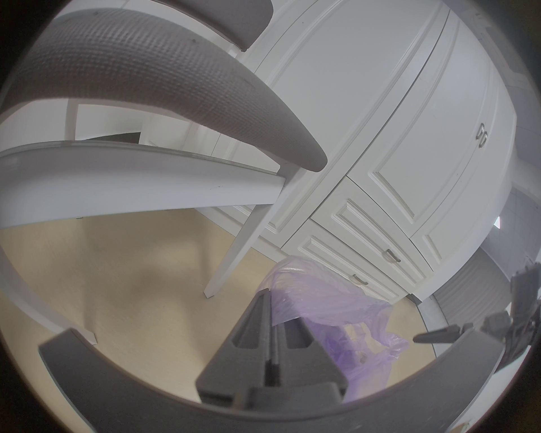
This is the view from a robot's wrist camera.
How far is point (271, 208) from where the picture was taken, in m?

Around 0.206 metres.

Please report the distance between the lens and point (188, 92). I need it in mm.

Around 36 millimetres.

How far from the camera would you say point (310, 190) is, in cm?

Around 45.1 centimetres.

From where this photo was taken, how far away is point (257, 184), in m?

Around 0.151 metres.

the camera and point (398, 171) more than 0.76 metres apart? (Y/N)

N.

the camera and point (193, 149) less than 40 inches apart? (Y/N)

Y.

